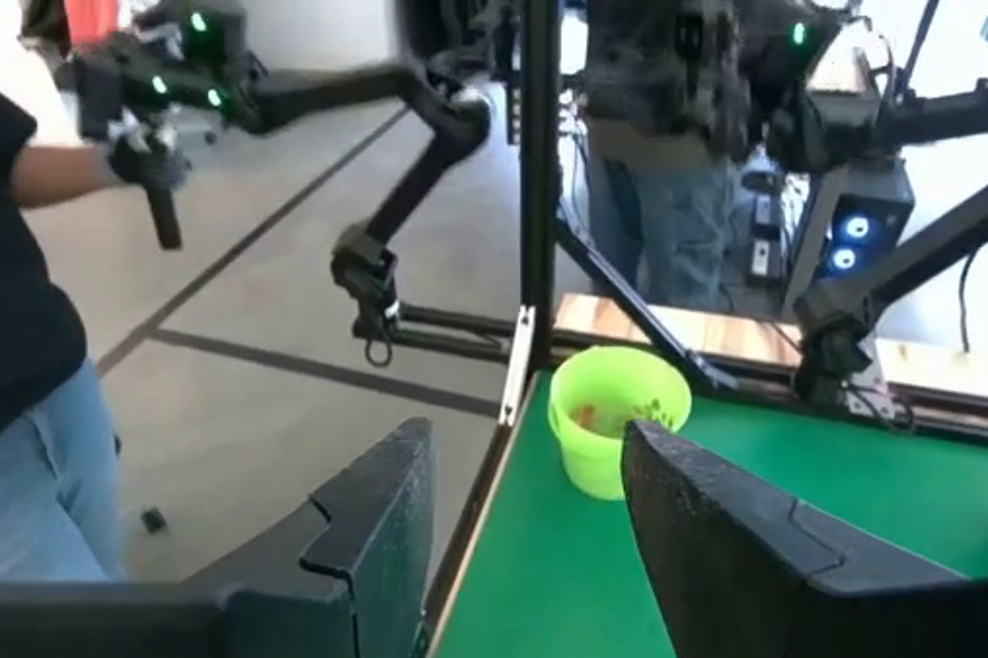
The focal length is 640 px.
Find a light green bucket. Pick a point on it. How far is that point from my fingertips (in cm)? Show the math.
Where the fingertips would meet: pixel (548, 456), depth ≈ 10.9 cm
Light green bucket: pixel (616, 382), depth ≈ 74.3 cm
Ahead = object depth − fingertip depth = 74.3 − 10.9 = 63.4 cm
Right of the fingertips ≈ 14.2 cm
Down from the fingertips ≈ 2.2 cm
Total distance = √(ahead² + right² + down²) = √(63.4² + 14.2² + 2.2²) = 65.0 cm
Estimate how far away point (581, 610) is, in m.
0.61
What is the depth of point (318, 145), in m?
3.75
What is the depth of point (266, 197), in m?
3.26
